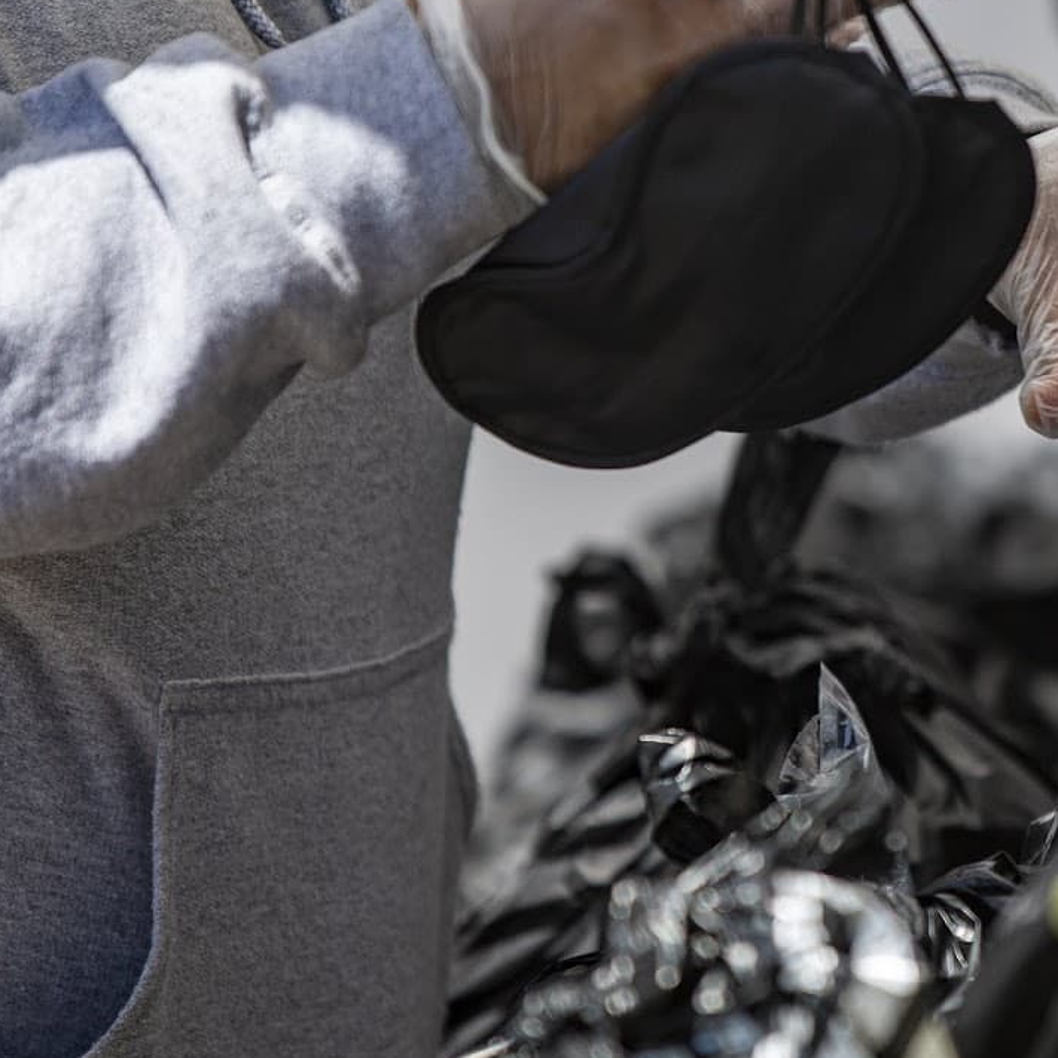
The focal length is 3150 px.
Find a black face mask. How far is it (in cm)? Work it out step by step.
Pixel: (738, 246)
Opposite edges: (470, 417), (973, 101)
Size in the image = √((973 - 470)² + (417 - 101)²) = 594 px
Actual size ≈ 18.5 cm
Depth = focal length × actual size / size in the image = 3150 × 18.5 / 594 = 98.1 cm
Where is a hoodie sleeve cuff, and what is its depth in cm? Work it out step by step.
Pixel: (384, 155)
Opposite edges: (311, 34), (451, 268)
Size in the image = √((451 - 311)² + (268 - 34)²) = 273 px
Actual size ≈ 8.1 cm
Depth = focal length × actual size / size in the image = 3150 × 8.1 / 273 = 93.5 cm
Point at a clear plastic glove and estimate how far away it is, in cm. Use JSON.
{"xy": [662, 0], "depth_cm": 97.0}
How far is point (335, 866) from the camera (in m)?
1.223
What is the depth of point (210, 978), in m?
1.158
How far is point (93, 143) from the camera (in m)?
0.972
